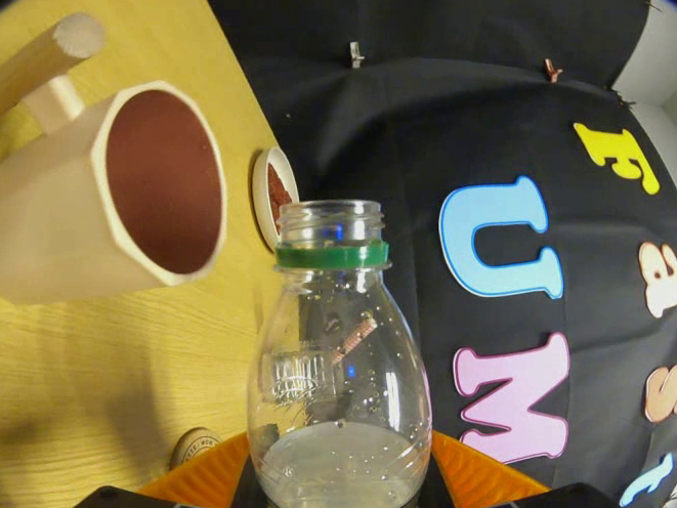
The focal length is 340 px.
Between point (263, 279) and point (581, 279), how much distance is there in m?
0.703

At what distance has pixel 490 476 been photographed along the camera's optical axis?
78mm

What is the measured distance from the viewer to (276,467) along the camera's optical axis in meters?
0.084

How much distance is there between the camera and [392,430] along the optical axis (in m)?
0.085

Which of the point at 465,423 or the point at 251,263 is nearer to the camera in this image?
the point at 251,263

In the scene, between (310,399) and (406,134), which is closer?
(310,399)

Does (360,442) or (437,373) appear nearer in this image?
(360,442)

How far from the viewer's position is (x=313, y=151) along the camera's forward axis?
85.5 cm

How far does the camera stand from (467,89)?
91.3 centimetres

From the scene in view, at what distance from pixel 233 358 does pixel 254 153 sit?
42.4 cm

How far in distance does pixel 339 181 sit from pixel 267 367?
29.25 inches

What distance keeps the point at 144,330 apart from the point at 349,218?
0.205 m

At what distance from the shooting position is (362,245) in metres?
0.096

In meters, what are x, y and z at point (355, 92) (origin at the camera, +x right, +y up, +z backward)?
(0.048, 0.562, -0.905)

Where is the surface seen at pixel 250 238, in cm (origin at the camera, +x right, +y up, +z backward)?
(-13.3, 3.0, -49.8)

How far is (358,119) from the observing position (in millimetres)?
891

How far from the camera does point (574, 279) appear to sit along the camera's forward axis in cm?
64.7
